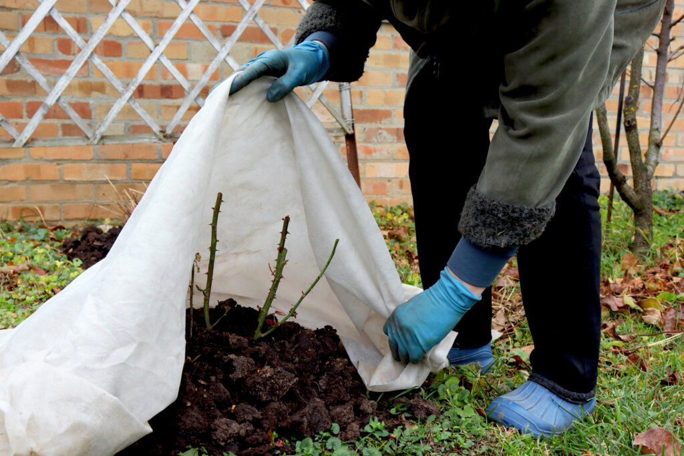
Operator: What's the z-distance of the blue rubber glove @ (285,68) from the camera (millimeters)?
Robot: The blue rubber glove @ (285,68) sits about 1901 mm away.
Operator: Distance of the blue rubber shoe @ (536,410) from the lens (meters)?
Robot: 1.856 m.
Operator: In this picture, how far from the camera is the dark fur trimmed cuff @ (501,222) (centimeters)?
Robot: It's about 169.1 cm away.
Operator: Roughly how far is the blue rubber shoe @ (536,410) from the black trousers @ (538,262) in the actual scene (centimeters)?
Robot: That's roughly 31.7 cm.
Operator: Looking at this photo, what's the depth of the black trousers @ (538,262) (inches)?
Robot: Looks like 73.5 in.
